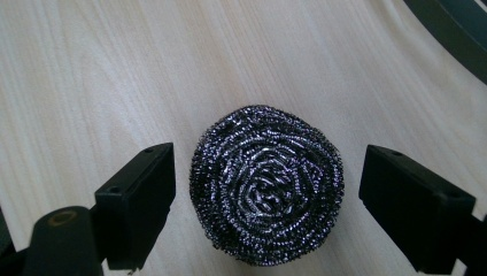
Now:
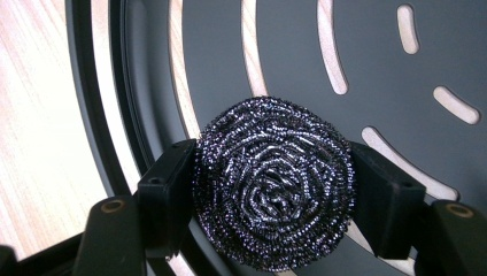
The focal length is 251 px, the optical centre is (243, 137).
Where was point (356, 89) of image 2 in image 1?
out of view
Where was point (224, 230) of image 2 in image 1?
on the gripper
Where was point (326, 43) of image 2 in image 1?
out of view
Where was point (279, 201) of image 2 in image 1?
moved
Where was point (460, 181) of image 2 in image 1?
out of view
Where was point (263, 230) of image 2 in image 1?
moved
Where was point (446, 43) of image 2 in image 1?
out of view
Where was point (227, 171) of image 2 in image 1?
moved
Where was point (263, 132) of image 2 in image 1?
moved
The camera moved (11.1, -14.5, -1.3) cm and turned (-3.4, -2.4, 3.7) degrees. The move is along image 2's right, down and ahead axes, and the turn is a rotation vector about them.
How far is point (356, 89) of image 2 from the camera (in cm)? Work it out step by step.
Match in image 1: out of view, so can't triangulate
Estimated depth ≈ 12.9 cm
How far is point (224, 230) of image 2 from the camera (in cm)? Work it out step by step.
Match in image 1: it moves with the camera, so can't triangulate
Estimated depth ≈ 7.1 cm
